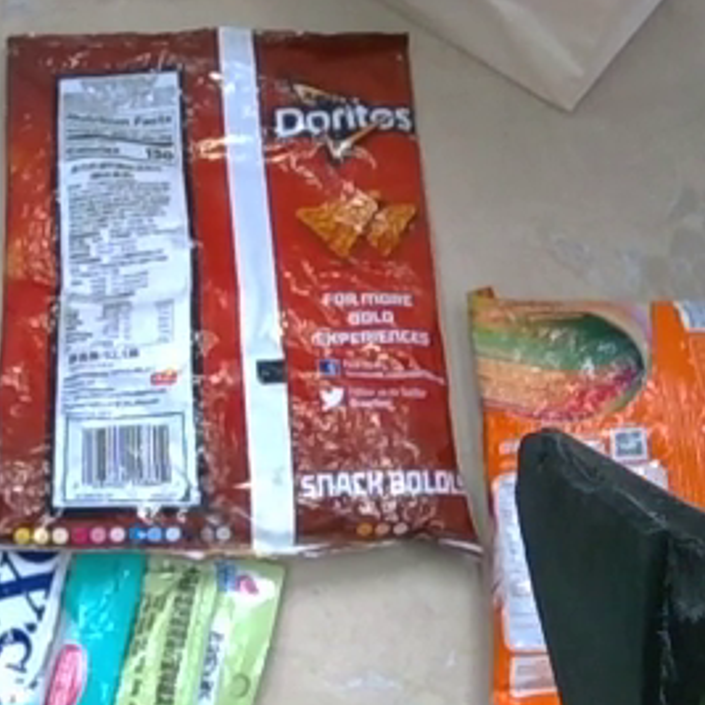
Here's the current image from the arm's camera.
The real width of the red-white packet at (225, 286) is roughly 171 millimetres.
Seen from the camera, the red-white packet at (225, 286) lies at a depth of 403 millimetres.
The depth of the orange packet at (648, 434) is 364 millimetres.
